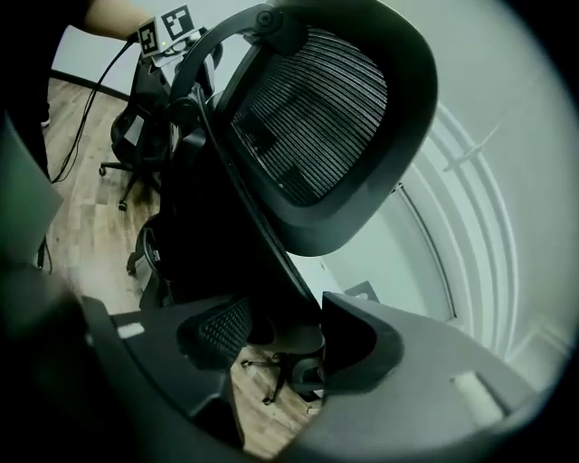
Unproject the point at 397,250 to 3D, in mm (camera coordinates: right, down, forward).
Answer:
(1040, 212, 1118)

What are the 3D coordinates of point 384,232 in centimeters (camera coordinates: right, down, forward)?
(91.3, 3.6, 116.5)

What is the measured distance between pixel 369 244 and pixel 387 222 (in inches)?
11.12

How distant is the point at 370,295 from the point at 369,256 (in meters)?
0.39

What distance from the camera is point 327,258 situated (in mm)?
1272

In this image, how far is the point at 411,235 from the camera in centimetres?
106.5

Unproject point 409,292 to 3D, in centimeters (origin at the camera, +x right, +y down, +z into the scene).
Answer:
(121.6, 64.9, 105.8)

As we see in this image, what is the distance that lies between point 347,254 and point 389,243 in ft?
1.40

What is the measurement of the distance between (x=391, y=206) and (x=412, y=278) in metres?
0.75

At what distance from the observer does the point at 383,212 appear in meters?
1.17

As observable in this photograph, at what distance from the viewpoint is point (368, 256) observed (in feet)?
4.03

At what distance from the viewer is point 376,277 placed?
1.19 metres

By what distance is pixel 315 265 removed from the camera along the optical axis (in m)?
0.98

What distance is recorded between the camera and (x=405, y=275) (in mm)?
1081

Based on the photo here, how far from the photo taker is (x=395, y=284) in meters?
1.12

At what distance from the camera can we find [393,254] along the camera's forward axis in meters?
1.14
